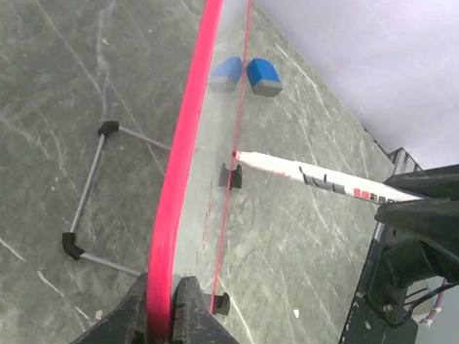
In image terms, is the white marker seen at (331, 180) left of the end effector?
No

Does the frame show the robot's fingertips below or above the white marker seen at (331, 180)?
Below

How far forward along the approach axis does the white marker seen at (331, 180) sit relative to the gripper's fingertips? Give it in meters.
0.073m

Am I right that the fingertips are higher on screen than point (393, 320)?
Yes

